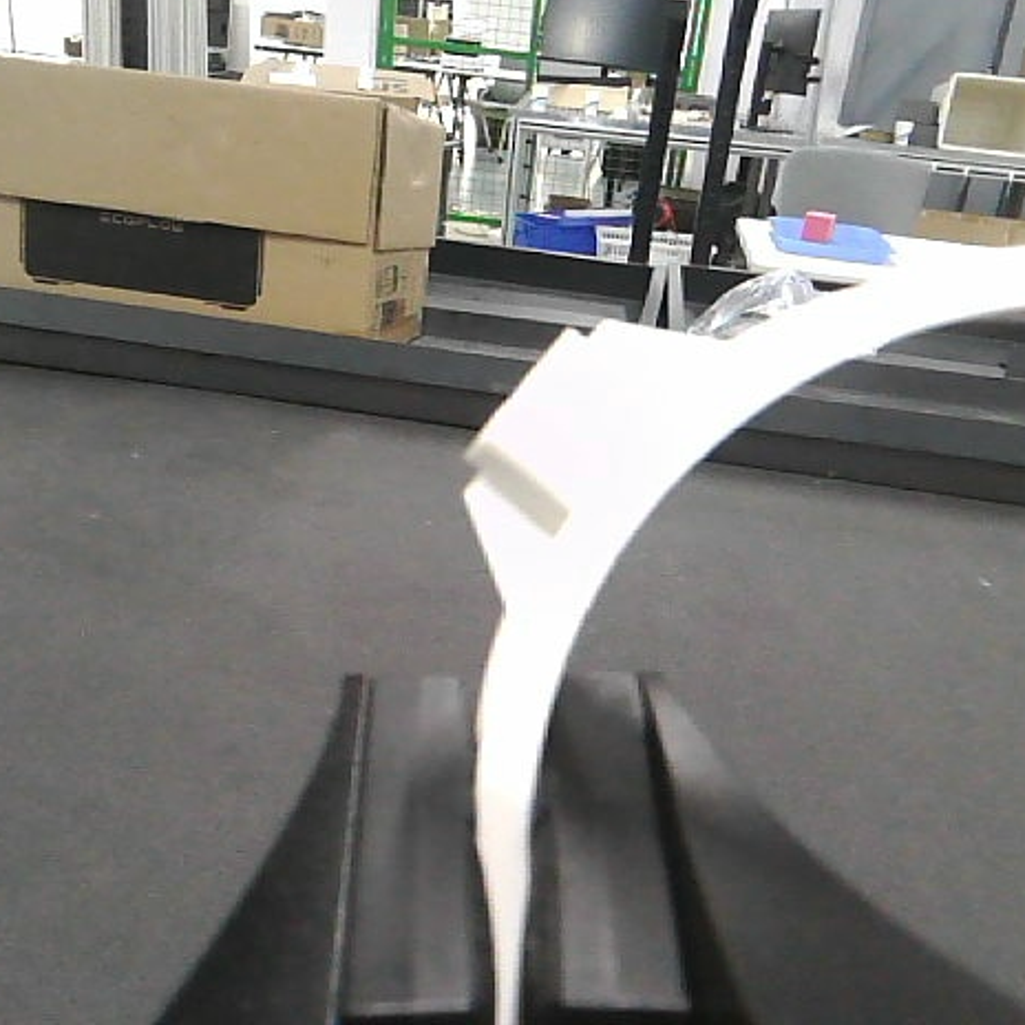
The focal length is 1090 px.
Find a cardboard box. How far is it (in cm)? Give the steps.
Pixel: (107, 184)
Opposite edges: (152, 303), (182, 77)
Size in pixels = √((182 − 152)² + (303 − 77)²) = 228 px
Actual size ≈ 21.1 cm
Depth = focal length × actual size ÷ size in pixels = 1090 × 21.1 ÷ 228 = 100.9 cm
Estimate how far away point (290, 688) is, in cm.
61.9
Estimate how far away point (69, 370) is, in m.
1.07
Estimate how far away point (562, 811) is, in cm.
9.3
